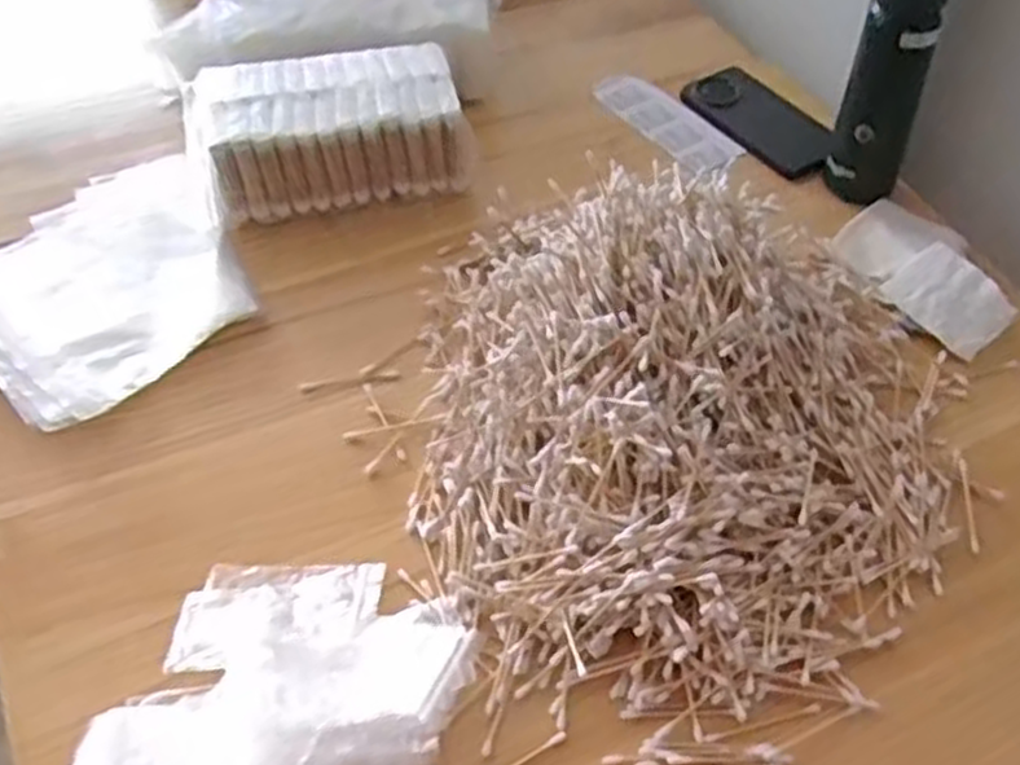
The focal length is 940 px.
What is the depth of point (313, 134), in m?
0.71
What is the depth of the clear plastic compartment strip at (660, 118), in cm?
82.6
